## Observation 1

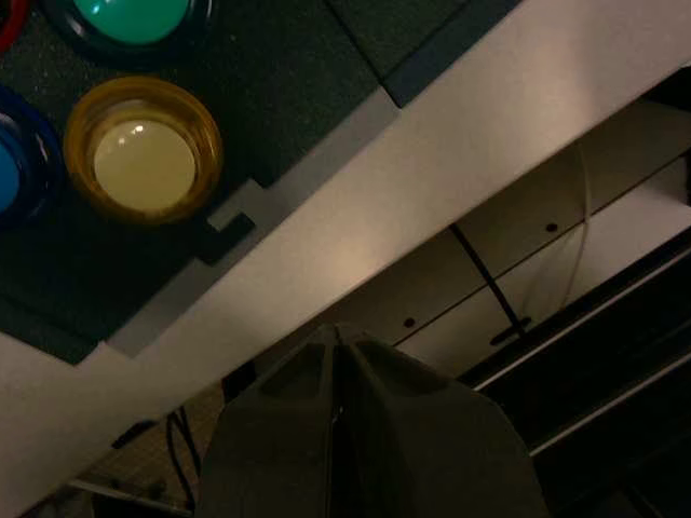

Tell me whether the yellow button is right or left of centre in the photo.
left
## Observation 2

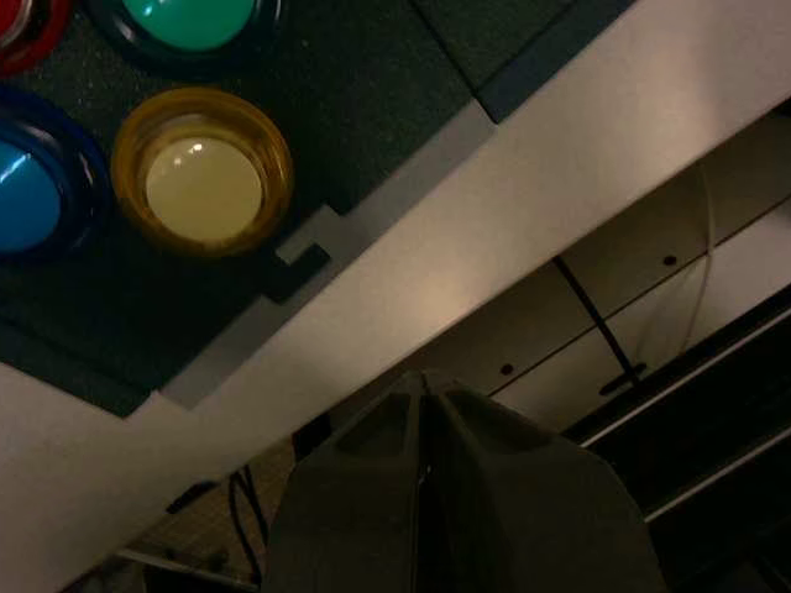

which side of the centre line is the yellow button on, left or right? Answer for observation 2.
left
